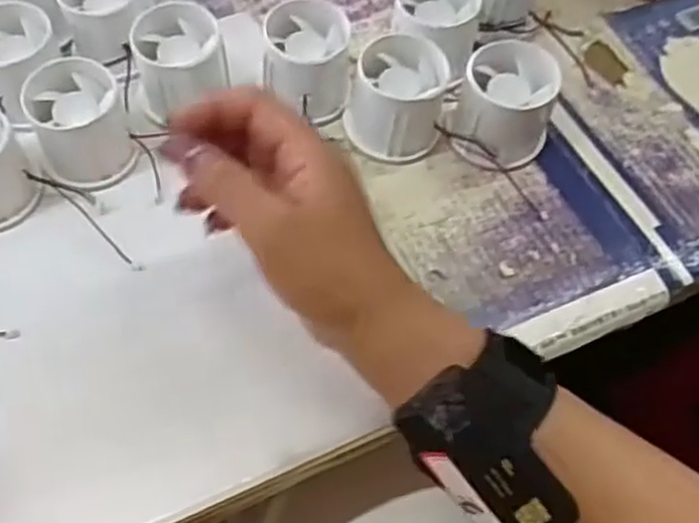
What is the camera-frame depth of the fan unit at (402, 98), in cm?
42.4
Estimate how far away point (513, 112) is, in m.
0.399
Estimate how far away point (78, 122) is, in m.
0.389
